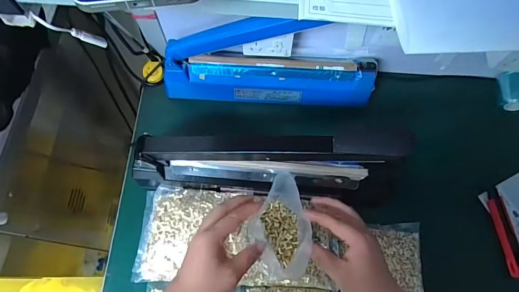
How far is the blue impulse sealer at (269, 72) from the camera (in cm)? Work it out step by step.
Endpoints: (164, 55), (377, 64)
Actual size ≈ 38.5 cm
Size in pixels = sqrt((377 - 164)^2 + (64 - 55)^2) = 213 px
Focal length ≈ 340 px
Distance = focal length * actual size / size in pixels = 340 * 38.5 / 213 = 61.5 cm
